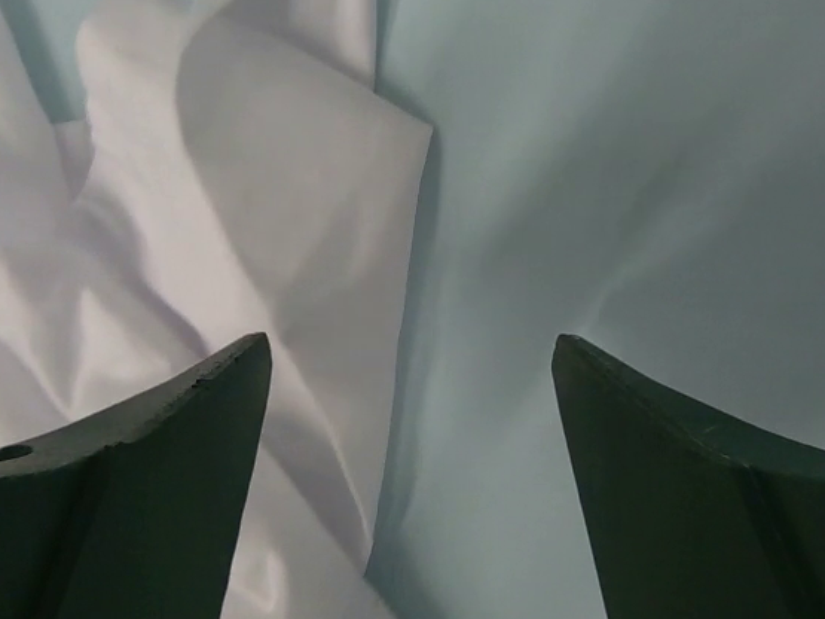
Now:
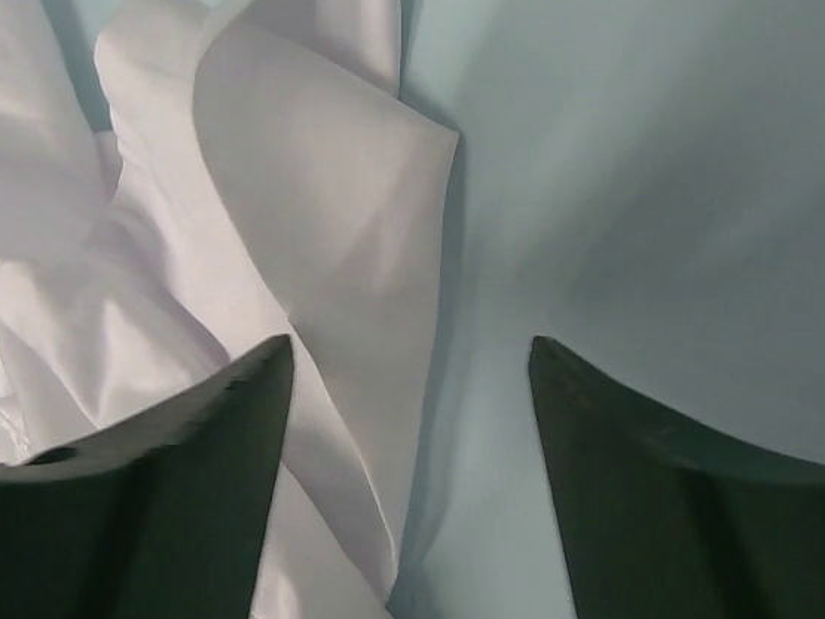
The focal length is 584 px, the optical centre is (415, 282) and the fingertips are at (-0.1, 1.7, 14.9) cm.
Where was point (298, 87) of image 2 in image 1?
[281, 78]
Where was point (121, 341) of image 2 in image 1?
[97, 330]
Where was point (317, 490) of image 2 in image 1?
[295, 469]
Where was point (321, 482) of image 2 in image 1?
[300, 461]
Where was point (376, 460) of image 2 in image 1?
[349, 439]
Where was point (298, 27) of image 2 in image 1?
[275, 21]
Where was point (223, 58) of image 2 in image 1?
[207, 49]
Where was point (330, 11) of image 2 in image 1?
[307, 7]
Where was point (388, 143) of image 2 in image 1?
[365, 135]
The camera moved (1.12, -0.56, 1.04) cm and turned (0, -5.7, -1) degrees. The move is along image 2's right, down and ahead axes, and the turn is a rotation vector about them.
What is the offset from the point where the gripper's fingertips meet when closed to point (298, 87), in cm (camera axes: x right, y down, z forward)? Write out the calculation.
In image 1: (281, 78)
Lens distortion: small
Corrected for the turn = (281, 78) rotated by (0, 5.7, 1) degrees = (344, 80)
Parallax in x = 344 − 298 = 46 px
Pixels from centre = 344 − 415 = -71 px
Depth = (focal length × move right − pixels from centre × move ahead) ÷ parallax = (584 × 1.12 − (-71) × 1.04) ÷ 46 = (654.08 − (-73.84)) ÷ 46 = 727.92 ÷ 46 = 15.8 cm
Right of the camera = (x − centre x) × depth ÷ focal length = (298 − 415) × 15.8 ÷ 584 = -3.2 cm
Down from the camera = (y − centre y) × depth ÷ focal length = (87 − 282) × 15.8 ÷ 584 = -5.3 cm
From the fingertips = (right, down, depth) − fingertips = (-3.2, -5.3, 15.8) − (-0.1, 1.7, 14.9) = (-3.1, -7.0, 0.9) cm
Between the fingers? no
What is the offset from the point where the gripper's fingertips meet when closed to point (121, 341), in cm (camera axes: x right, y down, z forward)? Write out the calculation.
In image 1: (97, 330)
Lens distortion: small
Corrected for the turn = (97, 330) rotated by (0, 5.7, 1) degrees = (168, 323)
Parallax in x = 168 − 121 = 47 px
Pixels from centre = 168 − 415 = -247 px
Depth = (focal length × move right − pixels from centre × move ahead) ÷ parallax = (584 × 1.12 − (-247) × 1.04) ÷ 47 = (654.08 − (-256.88)) ÷ 47 = 910.96 ÷ 47 = 19.4 cm
Right of the camera = (x − centre x) × depth ÷ focal length = (121 − 415) × 19.4 ÷ 584 = -9.8 cm
Down from the camera = (y − centre y) × depth ÷ focal length = (341 − 282) × 19.4 ÷ 584 = 2.0 cm
From the fingertips = (right, down, depth) − fingertips = (-9.8, 2.0, 19.4) − (-0.1, 1.7, 14.9) = (-9.7, 0.3, 4.5) cm
Between the fingers? no
